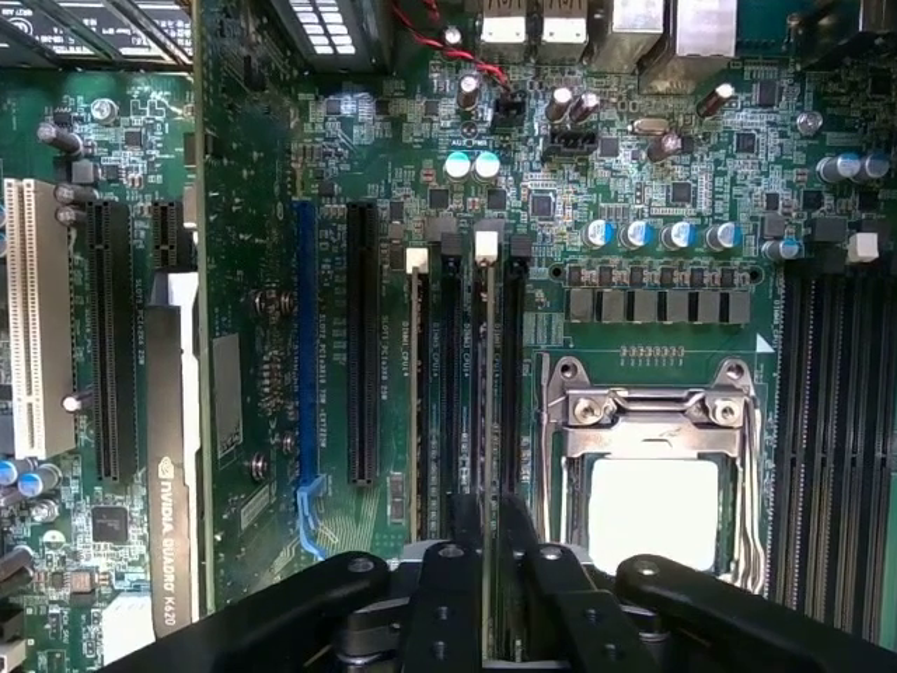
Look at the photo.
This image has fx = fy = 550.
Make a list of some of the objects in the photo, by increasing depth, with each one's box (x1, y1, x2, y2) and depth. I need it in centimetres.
1. red cable: [392, 0, 510, 90]; 15.3 cm
2. green motherboard: [0, 0, 897, 672]; 18.1 cm

